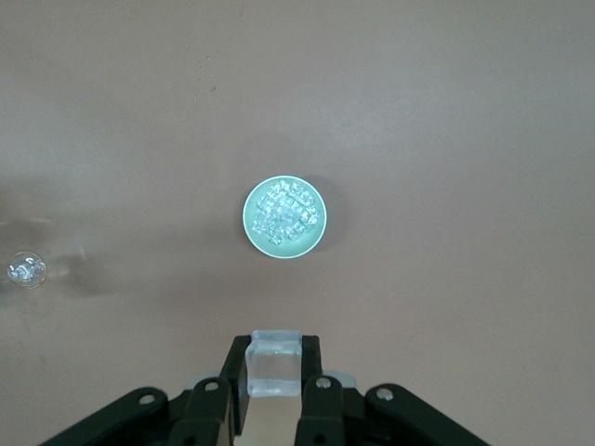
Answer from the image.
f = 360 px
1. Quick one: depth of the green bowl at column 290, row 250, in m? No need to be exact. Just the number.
0.60
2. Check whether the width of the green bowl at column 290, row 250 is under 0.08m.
no
